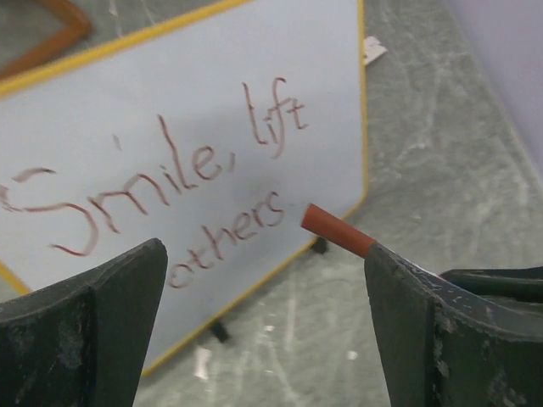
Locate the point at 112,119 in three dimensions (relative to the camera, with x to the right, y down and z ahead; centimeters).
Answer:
(-10.3, -5.5, 23.8)

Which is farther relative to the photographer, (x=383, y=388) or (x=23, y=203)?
(x=383, y=388)

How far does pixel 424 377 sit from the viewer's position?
8.6cm

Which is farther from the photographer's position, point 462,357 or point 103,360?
point 103,360

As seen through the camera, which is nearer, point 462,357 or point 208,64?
point 462,357

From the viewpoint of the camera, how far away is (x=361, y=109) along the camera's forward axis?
39.4 cm

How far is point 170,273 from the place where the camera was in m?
0.322

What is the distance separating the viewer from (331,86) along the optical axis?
13.79 inches

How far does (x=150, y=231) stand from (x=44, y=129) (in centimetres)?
10.7

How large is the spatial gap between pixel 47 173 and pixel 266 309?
283 mm

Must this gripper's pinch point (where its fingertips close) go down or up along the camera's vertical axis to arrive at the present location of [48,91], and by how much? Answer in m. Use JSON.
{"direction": "up", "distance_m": 0.082}

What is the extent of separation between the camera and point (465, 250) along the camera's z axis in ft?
1.711

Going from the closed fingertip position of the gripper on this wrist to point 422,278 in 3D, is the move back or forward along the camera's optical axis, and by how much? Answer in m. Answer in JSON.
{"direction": "back", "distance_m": 0.050}

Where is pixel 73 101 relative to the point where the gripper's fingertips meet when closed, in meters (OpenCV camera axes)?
(-0.115, -0.079, 0.070)

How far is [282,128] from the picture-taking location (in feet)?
1.097

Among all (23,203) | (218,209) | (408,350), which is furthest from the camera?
(218,209)

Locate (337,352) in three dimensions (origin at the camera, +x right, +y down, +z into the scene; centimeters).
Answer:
(7.8, 17.7, 43.1)

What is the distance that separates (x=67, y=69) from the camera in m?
0.211

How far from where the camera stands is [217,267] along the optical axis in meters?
0.357

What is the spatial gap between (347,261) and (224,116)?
27.0 cm

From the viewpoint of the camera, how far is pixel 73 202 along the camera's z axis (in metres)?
0.243

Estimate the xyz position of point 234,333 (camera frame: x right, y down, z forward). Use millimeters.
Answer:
(-42, 147, 414)

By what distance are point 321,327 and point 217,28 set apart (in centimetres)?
34.1

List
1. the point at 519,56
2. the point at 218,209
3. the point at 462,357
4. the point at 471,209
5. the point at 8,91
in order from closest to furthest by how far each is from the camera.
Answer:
the point at 462,357 → the point at 8,91 → the point at 218,209 → the point at 471,209 → the point at 519,56

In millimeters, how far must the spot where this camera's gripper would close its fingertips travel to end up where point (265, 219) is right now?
224

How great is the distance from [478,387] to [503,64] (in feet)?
2.587

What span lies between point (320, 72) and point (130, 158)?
0.607 ft
